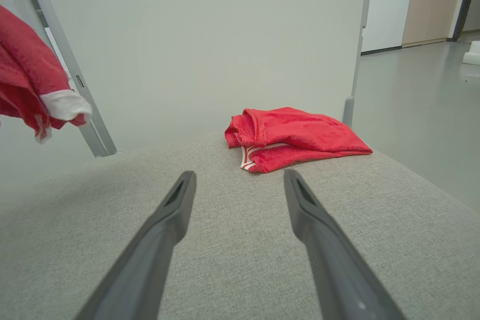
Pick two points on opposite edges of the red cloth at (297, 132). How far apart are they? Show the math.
Actual size ≈ 21.4 cm
Opposite edges: (229, 145), (345, 124)
Apparent size = √((345 - 229)² + (145 - 124)²) = 118 px
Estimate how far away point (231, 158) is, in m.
0.371
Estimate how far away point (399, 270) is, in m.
0.188
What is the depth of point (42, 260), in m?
0.235
